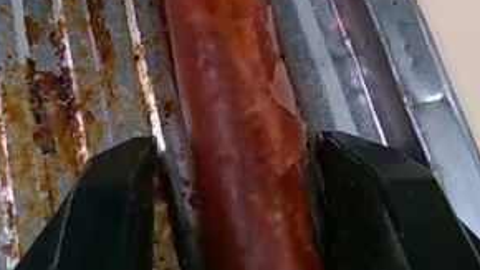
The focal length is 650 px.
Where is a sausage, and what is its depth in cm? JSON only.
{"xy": [235, 209], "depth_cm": 8.6}
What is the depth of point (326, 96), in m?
0.12
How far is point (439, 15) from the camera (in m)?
0.13
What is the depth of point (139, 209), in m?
0.08
